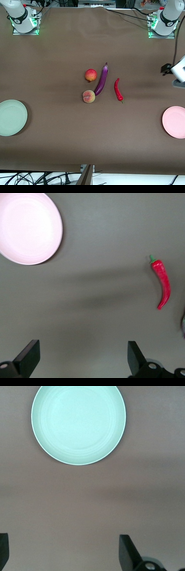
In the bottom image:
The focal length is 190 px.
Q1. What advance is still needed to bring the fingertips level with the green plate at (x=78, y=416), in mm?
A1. 322 mm

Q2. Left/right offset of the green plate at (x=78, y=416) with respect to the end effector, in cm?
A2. Right: 1.4 cm

